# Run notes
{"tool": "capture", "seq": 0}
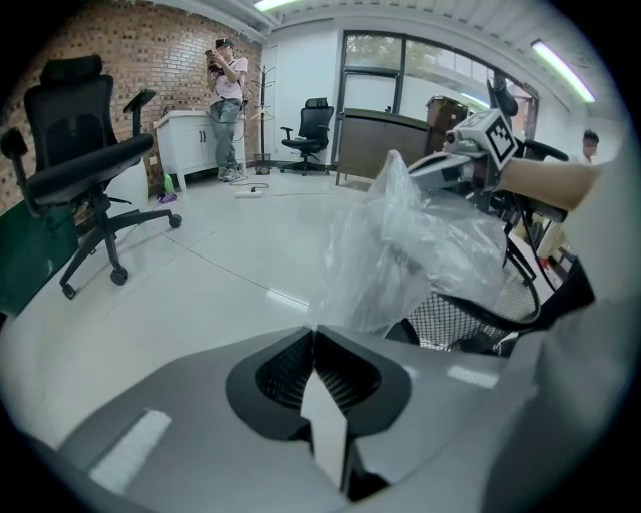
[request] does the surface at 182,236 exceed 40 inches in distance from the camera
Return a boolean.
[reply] False
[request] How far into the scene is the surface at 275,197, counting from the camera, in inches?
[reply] 39.7
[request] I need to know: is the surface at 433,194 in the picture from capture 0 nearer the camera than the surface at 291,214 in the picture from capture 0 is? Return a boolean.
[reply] True
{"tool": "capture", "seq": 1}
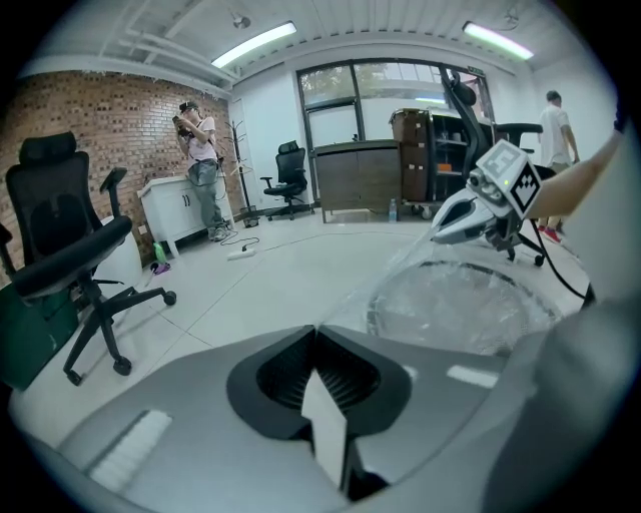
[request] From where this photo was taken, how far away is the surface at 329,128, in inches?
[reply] 84.1
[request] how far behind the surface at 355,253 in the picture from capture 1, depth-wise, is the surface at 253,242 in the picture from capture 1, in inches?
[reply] 16.5
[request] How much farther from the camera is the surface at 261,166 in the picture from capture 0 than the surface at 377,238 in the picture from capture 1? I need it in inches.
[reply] 31.1
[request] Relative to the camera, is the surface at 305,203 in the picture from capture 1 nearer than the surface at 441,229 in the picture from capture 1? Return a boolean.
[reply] False
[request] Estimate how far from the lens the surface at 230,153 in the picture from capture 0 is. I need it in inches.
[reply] 52.7
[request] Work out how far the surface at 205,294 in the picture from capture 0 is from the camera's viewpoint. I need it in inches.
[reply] 13.9
